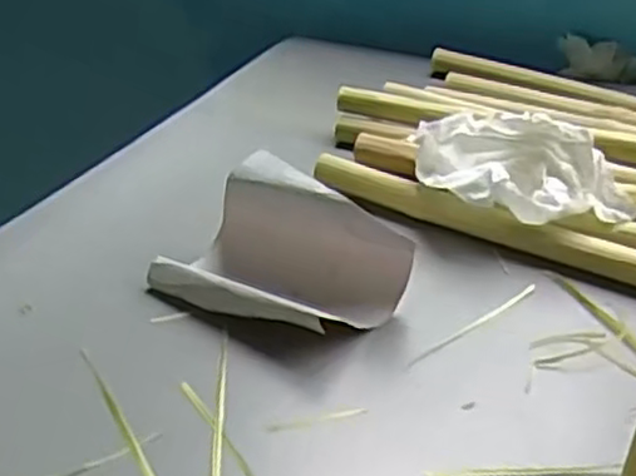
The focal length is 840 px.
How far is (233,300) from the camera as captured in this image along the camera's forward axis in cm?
41.8

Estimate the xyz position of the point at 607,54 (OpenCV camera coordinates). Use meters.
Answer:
(0.240, -0.152, 0.696)

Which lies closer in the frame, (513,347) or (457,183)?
(513,347)

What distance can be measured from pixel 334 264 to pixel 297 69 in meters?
0.334

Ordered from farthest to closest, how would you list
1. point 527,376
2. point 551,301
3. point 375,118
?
point 375,118 → point 551,301 → point 527,376

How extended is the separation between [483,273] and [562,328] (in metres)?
0.057

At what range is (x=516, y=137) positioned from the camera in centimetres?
49.3

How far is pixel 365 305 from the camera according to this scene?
440 millimetres

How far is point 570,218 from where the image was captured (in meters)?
0.485

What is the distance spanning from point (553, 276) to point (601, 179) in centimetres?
7.1

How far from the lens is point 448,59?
680 millimetres

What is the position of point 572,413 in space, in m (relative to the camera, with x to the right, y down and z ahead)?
(0.114, 0.079, 0.375)

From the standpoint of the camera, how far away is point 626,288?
45.0 centimetres

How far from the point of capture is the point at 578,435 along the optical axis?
36.3 cm

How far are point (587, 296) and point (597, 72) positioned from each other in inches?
12.61

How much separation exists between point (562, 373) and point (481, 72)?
333 mm

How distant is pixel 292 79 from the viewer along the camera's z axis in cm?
71.3

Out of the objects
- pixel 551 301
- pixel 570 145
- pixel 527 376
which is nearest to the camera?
pixel 527 376

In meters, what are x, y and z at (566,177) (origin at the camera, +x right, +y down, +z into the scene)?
(0.144, -0.035, 0.485)

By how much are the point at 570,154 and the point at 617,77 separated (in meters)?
0.242

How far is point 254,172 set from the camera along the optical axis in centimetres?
45.2

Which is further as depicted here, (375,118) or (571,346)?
(375,118)

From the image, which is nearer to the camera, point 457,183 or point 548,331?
point 548,331
